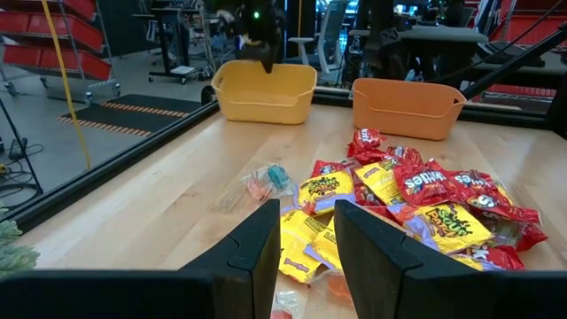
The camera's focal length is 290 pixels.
teleop check: sideways distance from claw to the red sweet seen at (428, 185)? Tell me briefly. 14.5 cm to the right.
How far does the red sweet seen at (428, 185) lie from the point of view of this shot? Answer in a sentence. I'd say 31.4 cm.
What is the Euclidean distance from the gripper fingertips to the green plant seen at (19, 256)? Tell me briefly. 18.6 cm in a straight line.
Current distance from fingertips to the candy seen at (299, 227)? Tell me briefly. About 19.4 cm straight-line.
